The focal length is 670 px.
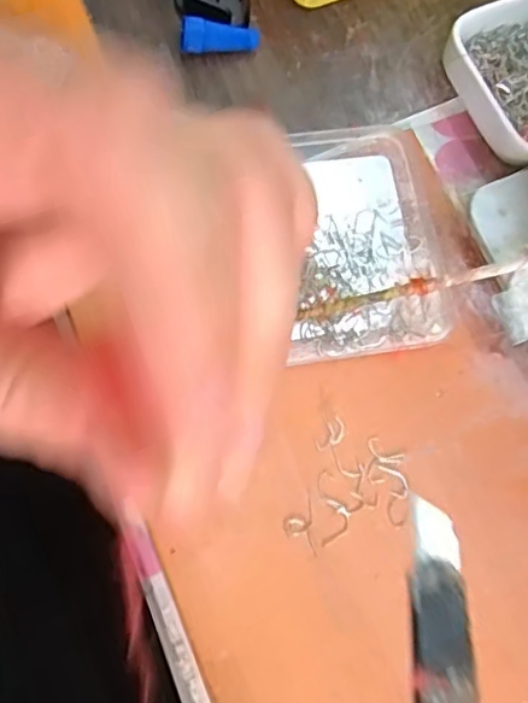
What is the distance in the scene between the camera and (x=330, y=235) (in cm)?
31.3

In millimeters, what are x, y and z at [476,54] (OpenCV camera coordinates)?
(108, -153, 330)

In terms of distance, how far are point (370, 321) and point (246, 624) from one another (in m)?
0.134

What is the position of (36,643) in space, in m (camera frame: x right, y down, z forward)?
(-0.135, 0.165, 0.422)

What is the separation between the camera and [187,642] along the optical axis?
11.22 inches

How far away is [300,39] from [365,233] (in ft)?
0.371

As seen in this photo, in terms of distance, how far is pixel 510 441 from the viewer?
31.2 cm

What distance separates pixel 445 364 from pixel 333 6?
195 millimetres

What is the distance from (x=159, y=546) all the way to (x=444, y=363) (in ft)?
0.477

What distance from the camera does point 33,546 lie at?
16.94 inches

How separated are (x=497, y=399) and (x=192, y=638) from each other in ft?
0.533

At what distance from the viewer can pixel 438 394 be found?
1.024 feet

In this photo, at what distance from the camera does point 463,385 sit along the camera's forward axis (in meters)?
0.314

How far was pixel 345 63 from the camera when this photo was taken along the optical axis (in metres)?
0.338

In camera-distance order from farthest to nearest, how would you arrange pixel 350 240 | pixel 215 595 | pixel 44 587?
pixel 44 587 → pixel 350 240 → pixel 215 595

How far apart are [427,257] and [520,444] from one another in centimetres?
9.0

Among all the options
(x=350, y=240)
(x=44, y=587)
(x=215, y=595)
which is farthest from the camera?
(x=44, y=587)

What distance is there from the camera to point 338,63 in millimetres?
337

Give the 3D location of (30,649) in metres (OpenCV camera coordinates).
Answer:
(-0.138, 0.168, 0.420)

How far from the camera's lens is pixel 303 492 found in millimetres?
298

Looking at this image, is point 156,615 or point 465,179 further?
point 465,179

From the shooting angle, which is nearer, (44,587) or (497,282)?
(497,282)
